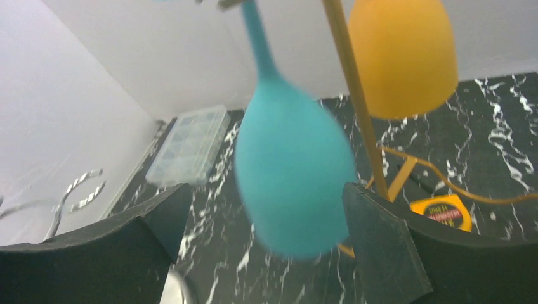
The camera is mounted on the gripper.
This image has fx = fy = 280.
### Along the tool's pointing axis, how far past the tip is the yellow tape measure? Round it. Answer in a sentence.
The gripper's remaining advance to be level with the yellow tape measure is 3 inches.

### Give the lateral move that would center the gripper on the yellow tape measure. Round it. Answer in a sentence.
Measured left/right from the fingertips, the yellow tape measure sits 9 inches right.

